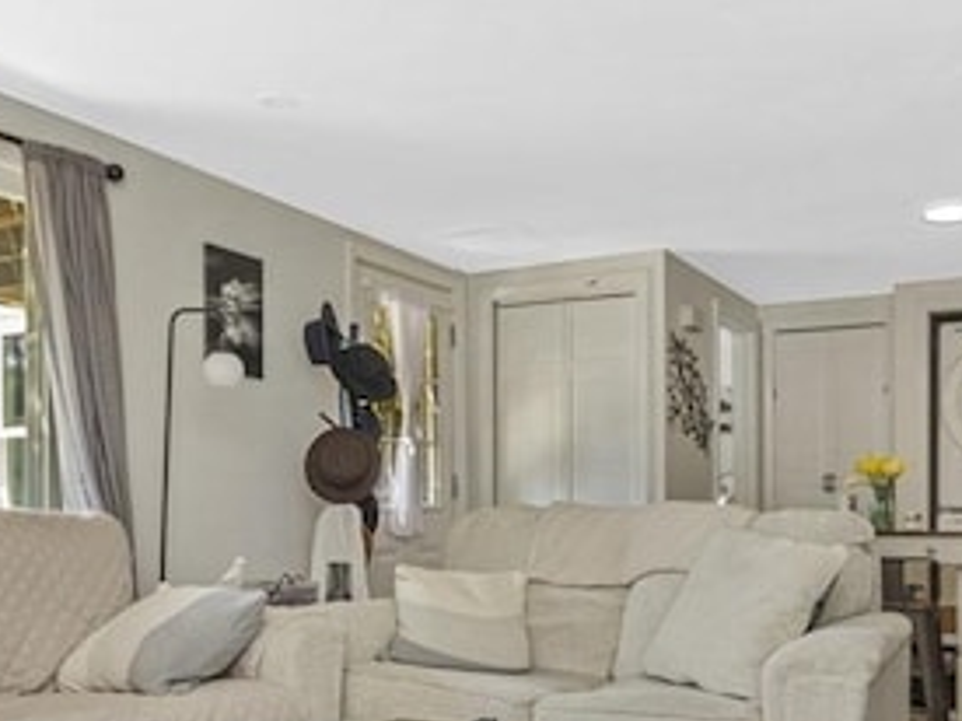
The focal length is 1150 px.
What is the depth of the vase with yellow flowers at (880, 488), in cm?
525.8
